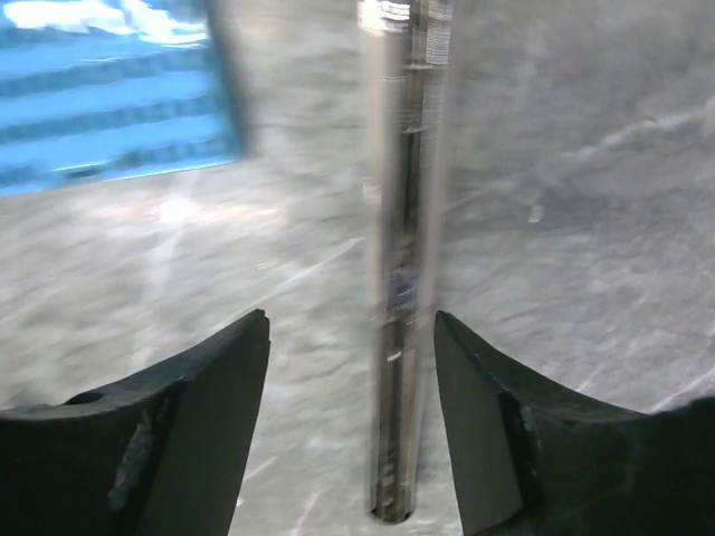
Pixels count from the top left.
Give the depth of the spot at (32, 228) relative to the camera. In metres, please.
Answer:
roughly 0.212 m
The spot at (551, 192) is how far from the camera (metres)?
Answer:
roughly 0.198 m
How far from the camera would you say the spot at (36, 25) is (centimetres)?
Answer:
roughly 15.7 cm
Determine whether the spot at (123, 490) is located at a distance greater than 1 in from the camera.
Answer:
yes
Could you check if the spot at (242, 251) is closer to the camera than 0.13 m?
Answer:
no
